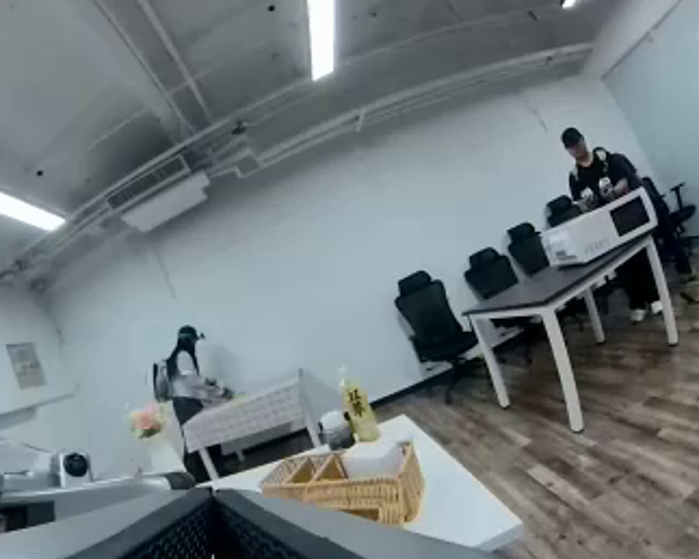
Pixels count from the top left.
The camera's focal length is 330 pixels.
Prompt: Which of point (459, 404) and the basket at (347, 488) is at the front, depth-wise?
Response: The closer one is the basket at (347, 488).

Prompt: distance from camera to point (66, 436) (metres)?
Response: Around 2.304 m.

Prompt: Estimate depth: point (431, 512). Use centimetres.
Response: That's 48.9 cm.

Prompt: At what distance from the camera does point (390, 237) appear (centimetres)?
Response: About 355.8 cm from the camera.

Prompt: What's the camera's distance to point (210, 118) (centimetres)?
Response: Its depth is about 289.1 cm.

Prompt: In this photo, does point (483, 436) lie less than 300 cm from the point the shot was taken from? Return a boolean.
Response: True

